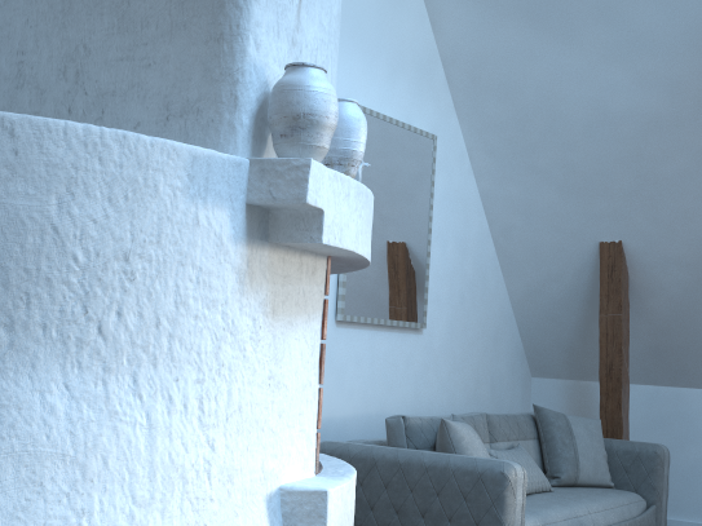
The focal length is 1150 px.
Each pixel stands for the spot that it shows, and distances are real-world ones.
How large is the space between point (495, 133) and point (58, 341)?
4913 millimetres

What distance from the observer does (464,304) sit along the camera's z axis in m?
7.50

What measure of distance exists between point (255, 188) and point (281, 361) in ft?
1.77

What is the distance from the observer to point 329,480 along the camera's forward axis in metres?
3.60

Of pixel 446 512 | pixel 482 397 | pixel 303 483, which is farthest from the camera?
pixel 482 397

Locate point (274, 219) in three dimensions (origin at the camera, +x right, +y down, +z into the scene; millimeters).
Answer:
(-222, -127, 3334)

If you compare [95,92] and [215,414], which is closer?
[215,414]

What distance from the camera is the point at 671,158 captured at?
6.84 m

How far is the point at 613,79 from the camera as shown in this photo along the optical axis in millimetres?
6719

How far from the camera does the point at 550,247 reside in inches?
301

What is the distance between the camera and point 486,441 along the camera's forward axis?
6.28 metres

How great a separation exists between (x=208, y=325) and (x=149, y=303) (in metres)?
0.21

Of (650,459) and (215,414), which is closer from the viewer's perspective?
(215,414)

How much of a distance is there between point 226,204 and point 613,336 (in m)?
4.76

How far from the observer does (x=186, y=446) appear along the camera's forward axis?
2.99 metres

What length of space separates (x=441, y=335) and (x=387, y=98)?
1.56 m

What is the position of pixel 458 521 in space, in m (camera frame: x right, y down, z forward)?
(0.48, 1.16, 5.11)

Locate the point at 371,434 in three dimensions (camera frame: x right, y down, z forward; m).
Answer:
(0.12, 0.99, 6.53)

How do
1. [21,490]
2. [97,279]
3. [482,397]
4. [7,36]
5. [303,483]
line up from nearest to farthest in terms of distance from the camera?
[21,490]
[97,279]
[303,483]
[7,36]
[482,397]

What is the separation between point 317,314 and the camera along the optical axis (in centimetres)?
366

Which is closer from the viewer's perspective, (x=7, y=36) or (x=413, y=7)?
(x=7, y=36)

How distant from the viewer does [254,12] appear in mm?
3307

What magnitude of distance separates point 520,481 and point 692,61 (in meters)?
2.71
